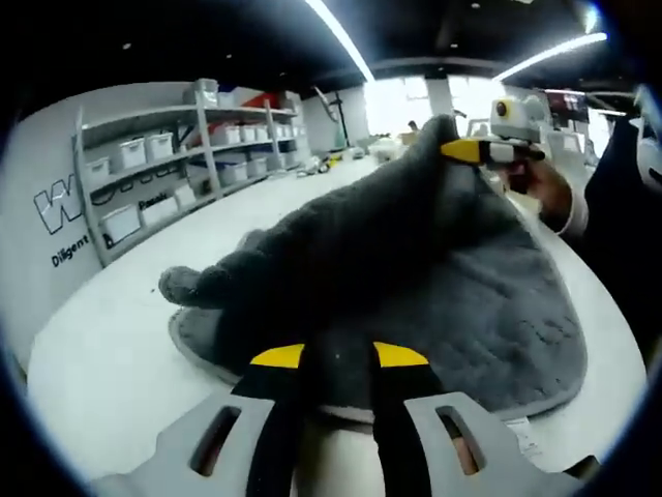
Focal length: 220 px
Between the point at 394,67 and the point at 298,360, the nearer to the camera turns out to be the point at 298,360.
The z-distance from the camera to the point at 150,198 is 1.857 metres.
The Euclidean distance from the point at 196,250 to the point at 228,146 measures 2.564 metres.
Out of the point at 405,178 and the point at 196,250, the one further from the camera is the point at 196,250.
The distance separating the point at 405,178 and the point at 298,360 is roughly 0.171 metres.
Looking through the camera, the point at 228,146 is about 2.338 metres away.
